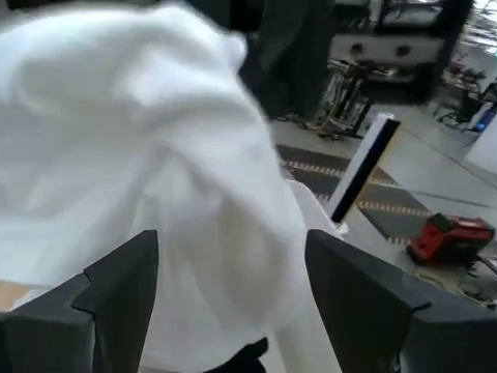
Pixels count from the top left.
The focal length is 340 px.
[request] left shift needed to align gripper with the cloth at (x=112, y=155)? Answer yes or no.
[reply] yes
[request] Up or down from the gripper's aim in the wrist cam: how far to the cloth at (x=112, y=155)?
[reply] up by 2.2 centimetres
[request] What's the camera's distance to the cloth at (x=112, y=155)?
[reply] 12.6 centimetres
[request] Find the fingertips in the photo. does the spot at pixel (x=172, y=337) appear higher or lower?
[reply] lower
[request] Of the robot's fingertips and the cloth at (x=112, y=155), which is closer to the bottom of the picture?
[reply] the robot's fingertips
